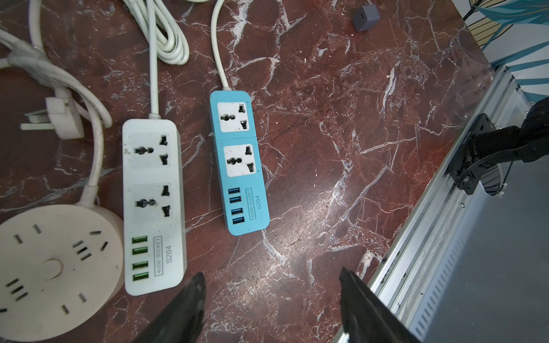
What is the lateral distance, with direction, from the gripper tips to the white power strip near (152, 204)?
Taken left-right from the claw, the white power strip near (152, 204) is located 12.0 cm left.
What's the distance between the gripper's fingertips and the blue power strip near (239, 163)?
The distance from the fingertips to the blue power strip near (239, 163) is 14.8 cm.
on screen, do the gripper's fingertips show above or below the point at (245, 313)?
The gripper's fingertips appear above the point at (245, 313) in the image.
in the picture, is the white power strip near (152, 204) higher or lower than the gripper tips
The white power strip near (152, 204) is higher in the picture.
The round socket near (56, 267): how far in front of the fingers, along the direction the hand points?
Along the tool axis, the round socket near (56, 267) sits beyond the tool tip by 4.8 cm.
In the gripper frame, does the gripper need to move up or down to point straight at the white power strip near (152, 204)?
To aim directly at the white power strip near (152, 204), the end effector must shift, in its own frame, down.
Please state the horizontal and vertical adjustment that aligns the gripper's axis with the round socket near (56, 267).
To line the gripper up with the round socket near (56, 267) in its own frame, it should move 18.3 cm left and 5.3 cm down.
